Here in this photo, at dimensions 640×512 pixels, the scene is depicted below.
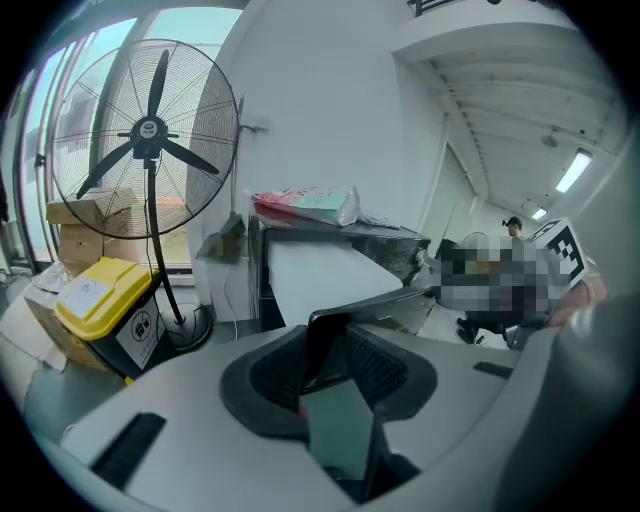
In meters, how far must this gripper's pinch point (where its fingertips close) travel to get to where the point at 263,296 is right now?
0.199

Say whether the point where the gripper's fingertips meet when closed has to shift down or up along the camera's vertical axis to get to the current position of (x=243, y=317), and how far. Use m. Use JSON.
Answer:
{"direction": "down", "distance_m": 0.382}

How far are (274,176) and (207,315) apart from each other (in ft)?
3.215

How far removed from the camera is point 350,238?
0.972ft

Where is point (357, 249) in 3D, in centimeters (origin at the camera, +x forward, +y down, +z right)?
(31.1, -0.8, 7.6)

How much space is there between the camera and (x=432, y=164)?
56.28 inches

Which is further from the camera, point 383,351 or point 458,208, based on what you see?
point 458,208

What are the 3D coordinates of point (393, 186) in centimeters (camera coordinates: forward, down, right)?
(126.9, -62.7, 67.5)

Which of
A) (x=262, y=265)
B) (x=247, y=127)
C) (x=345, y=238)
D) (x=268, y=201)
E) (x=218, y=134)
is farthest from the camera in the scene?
(x=247, y=127)

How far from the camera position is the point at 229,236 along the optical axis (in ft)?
2.230

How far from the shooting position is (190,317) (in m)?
0.732

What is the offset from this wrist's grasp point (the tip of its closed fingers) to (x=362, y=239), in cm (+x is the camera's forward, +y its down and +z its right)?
(19.7, -8.2, 7.8)

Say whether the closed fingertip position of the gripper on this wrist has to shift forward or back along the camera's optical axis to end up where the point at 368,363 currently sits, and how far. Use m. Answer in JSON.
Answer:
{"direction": "back", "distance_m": 0.029}

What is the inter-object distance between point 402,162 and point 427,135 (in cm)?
58.5

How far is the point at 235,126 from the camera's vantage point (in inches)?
19.76

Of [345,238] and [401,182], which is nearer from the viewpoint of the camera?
[345,238]

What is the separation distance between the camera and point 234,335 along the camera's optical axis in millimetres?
804

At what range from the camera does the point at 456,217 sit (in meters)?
2.812

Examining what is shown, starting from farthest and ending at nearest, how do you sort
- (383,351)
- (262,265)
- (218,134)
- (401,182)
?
(401,182) → (218,134) → (262,265) → (383,351)

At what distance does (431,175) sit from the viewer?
150.4cm

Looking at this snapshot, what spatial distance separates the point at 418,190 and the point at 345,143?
1.125 metres

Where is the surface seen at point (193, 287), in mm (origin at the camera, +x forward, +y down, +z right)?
(1020, 284, -1060)

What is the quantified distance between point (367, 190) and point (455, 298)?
3.859ft

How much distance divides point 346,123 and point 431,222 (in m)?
2.216

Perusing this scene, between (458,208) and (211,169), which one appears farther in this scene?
(458,208)

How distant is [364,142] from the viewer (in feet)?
3.101

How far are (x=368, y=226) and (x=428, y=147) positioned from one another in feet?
5.838
